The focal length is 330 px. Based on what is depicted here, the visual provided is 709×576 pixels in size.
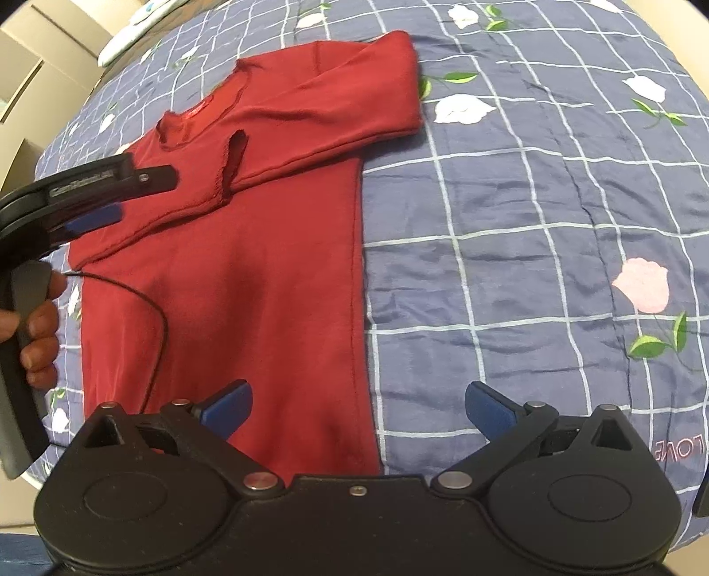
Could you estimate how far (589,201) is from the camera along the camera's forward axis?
19.7cm

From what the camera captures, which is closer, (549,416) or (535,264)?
(549,416)

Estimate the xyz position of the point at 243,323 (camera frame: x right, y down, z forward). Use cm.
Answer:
(-9.0, 1.4, 24.8)

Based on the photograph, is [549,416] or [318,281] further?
[318,281]

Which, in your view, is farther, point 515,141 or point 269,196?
point 269,196

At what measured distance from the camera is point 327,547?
40 mm

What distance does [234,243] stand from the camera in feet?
0.881

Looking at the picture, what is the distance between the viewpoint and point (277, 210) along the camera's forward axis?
0.864 feet

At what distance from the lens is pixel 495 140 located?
0.743ft

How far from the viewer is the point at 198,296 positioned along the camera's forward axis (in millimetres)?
268

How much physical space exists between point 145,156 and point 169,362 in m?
0.320

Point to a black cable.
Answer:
(165, 328)

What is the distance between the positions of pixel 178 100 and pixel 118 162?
401mm

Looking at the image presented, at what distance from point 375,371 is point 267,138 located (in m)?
0.241

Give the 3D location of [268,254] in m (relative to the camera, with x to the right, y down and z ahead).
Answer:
(-0.072, -0.041, 0.255)

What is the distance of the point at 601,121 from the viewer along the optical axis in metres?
0.202

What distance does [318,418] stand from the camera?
8.44 inches

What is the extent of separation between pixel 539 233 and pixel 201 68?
53.4 centimetres
